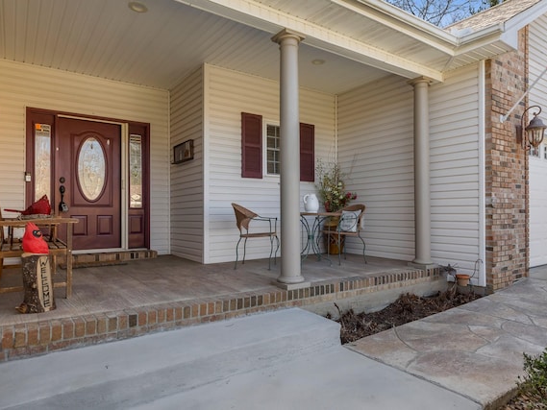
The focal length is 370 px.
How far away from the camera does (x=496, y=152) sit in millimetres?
4401

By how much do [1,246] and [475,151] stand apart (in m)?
5.00

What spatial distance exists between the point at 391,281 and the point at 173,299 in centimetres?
244

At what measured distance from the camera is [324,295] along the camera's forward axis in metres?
3.55

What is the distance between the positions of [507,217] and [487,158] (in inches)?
31.7

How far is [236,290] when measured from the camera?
10.6 feet

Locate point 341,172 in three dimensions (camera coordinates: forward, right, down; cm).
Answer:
(622, 116, -55)

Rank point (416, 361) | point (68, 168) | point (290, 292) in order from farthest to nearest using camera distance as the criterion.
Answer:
point (68, 168) → point (290, 292) → point (416, 361)

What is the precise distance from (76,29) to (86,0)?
633 millimetres

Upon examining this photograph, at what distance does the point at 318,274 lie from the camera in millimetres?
4124

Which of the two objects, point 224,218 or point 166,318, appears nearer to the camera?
point 166,318

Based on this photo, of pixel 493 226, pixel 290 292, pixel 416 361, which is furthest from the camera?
pixel 493 226

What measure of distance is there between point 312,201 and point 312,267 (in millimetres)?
839

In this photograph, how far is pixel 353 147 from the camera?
6039 mm

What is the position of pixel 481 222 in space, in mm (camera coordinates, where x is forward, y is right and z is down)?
(4410, 2507, 210)

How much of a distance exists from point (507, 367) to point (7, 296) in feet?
12.2

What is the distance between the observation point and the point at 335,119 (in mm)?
6358

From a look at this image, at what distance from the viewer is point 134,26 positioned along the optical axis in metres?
3.90

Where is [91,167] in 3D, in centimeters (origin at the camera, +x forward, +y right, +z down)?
(533, -262, -54)

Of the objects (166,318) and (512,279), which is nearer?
(166,318)

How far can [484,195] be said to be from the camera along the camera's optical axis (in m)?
4.39

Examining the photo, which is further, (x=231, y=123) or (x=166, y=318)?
(x=231, y=123)

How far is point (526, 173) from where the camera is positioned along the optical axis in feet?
16.1
